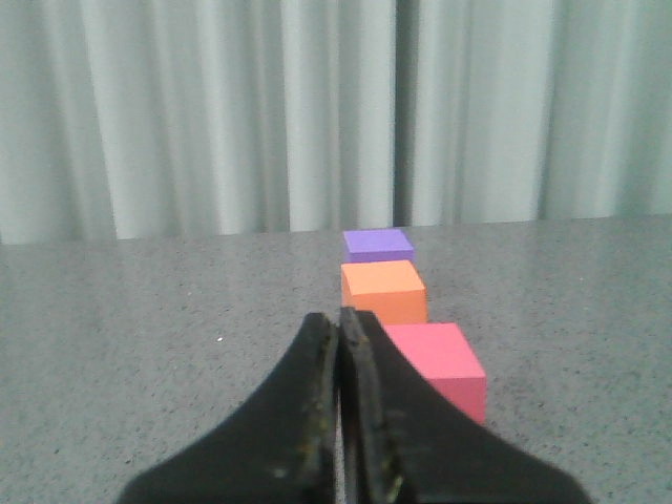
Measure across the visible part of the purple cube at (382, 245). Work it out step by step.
Physical size ≈ 6.4 cm
Endpoints: (344, 245), (412, 245)
Size in pixels = 412 - 344 = 68 px
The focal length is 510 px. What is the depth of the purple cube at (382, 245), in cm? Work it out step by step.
Depth = focal length × physical size / size in pixels = 510 × 6.4 / 68 = 48.0 cm
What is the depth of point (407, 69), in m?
0.687
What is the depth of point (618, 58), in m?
0.691
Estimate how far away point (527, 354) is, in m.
0.422
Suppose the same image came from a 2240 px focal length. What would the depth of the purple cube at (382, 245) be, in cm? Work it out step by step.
Depth = focal length × physical size / size in pixels = 2240 × 6.4 / 68 = 210.8 cm
